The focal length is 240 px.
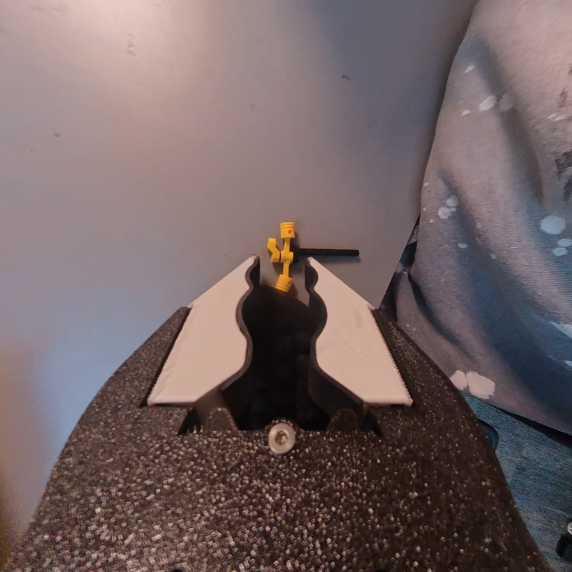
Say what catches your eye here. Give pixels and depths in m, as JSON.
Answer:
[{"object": "small yellow piston assembly", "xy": [283, 257], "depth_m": 0.159}, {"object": "thin black axle", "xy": [331, 251], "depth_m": 0.167}, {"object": "grey table", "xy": [155, 155], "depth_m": 0.149}]

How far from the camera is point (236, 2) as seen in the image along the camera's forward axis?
0.15 metres

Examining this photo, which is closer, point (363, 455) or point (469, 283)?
point (363, 455)

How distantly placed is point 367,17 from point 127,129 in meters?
0.17

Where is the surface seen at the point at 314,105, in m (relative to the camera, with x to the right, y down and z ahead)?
(0.019, -0.122, 0.161)

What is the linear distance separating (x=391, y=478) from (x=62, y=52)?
0.24m

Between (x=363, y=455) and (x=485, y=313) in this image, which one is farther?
(x=485, y=313)

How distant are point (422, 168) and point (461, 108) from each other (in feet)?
0.12

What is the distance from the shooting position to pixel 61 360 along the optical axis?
14.9 centimetres

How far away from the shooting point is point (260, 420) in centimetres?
15.3

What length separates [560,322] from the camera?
129 mm

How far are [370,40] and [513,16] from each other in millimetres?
77

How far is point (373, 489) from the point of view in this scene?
1.76 inches

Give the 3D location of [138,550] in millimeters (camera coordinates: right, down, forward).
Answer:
(-23, 42, 38)

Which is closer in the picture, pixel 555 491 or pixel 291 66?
pixel 291 66

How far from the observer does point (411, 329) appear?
19.3 centimetres

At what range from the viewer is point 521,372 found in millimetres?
168

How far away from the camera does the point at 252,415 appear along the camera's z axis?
0.500 feet
